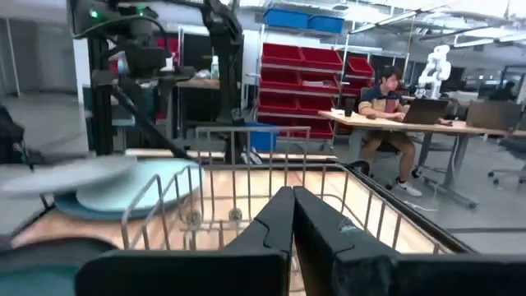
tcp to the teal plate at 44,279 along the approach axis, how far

118mm

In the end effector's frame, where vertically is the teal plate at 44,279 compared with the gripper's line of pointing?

down by 174mm

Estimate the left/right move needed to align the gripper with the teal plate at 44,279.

left by 244mm

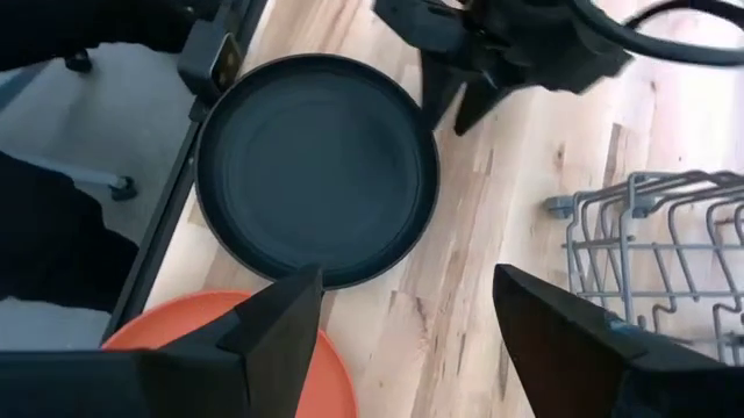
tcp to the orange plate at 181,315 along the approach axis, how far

137mm

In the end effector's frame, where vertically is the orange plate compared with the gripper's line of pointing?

down by 115mm

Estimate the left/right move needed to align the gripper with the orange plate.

left by 154mm

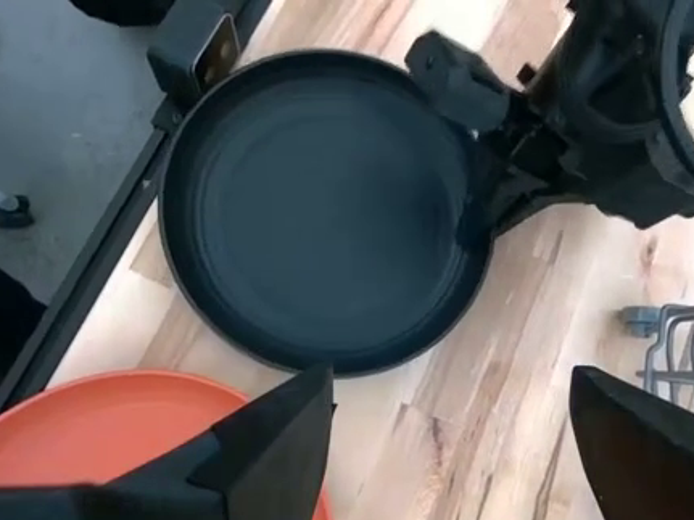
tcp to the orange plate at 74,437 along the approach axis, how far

133mm

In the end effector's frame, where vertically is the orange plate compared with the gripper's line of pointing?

down by 112mm

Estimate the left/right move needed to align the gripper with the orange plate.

left by 186mm

